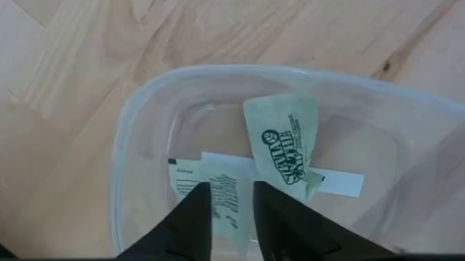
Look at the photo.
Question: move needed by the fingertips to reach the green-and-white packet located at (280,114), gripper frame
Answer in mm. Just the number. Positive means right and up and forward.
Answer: 25, 20, 33

